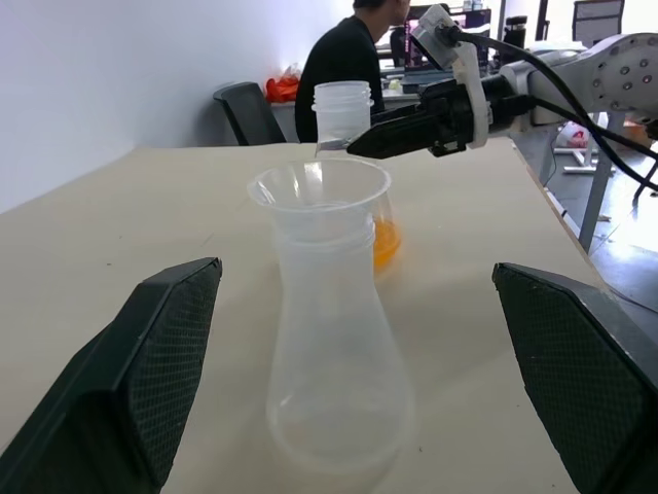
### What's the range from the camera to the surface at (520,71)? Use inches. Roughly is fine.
Roughly 12 inches.

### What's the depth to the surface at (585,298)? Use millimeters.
Roughly 71 millimeters.

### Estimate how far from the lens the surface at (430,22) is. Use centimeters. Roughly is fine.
Roughly 29 centimeters.

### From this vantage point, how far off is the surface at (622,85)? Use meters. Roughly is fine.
Roughly 0.29 meters.

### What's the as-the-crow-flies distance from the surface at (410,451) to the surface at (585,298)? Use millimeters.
Roughly 169 millimeters.

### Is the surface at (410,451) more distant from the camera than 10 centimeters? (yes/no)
Yes.

